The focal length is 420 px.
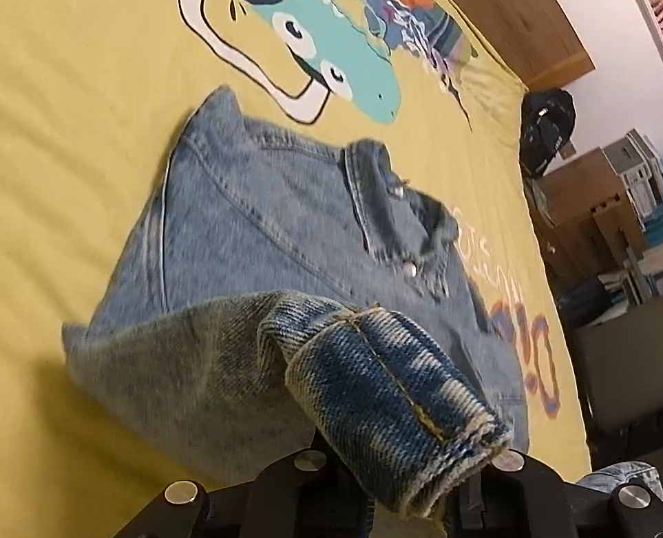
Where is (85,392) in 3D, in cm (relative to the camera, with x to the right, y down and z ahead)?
(-11.6, 5.5, 16.5)

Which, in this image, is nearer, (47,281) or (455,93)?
(47,281)

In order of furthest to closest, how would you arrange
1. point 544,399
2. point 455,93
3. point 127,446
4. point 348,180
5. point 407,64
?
point 455,93 → point 407,64 → point 544,399 → point 348,180 → point 127,446

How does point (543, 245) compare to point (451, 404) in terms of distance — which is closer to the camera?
point (451, 404)

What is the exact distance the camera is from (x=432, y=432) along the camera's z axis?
68 millimetres

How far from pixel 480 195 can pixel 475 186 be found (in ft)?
0.073

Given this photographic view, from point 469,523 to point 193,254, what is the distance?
0.728 feet

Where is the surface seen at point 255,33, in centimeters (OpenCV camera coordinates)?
(-9.7, -26.6, 42.6)

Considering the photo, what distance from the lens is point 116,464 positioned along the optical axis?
16.6 cm

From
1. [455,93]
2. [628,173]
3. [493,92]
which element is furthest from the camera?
[628,173]

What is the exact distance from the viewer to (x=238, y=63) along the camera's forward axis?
0.382 m

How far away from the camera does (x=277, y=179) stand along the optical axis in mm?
341

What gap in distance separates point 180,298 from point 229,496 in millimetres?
168

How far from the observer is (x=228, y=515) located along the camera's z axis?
69mm

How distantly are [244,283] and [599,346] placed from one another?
1444 mm

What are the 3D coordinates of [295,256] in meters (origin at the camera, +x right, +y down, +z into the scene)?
(-0.027, -0.009, 0.319)

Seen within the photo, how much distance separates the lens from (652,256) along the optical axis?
1.779 m

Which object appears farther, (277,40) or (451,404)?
(277,40)

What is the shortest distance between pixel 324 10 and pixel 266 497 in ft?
2.364

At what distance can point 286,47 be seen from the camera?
463 millimetres

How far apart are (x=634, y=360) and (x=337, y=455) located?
145.8 centimetres

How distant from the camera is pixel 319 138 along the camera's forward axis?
17.19 inches

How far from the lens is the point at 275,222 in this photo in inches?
12.63
